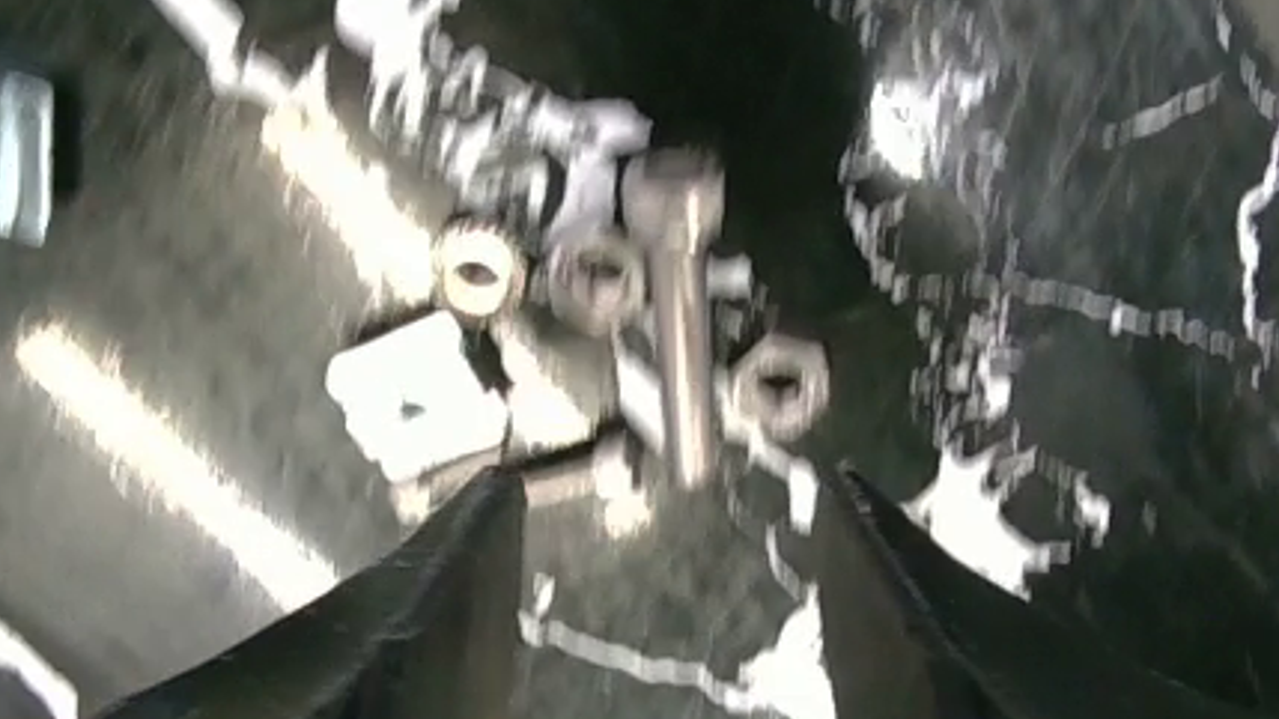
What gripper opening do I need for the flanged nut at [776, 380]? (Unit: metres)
0.016 meters

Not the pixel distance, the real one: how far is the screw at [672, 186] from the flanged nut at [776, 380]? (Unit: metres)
0.034 meters

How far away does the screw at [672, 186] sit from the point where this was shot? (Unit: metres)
0.156 meters

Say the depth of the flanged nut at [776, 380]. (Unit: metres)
0.171 meters

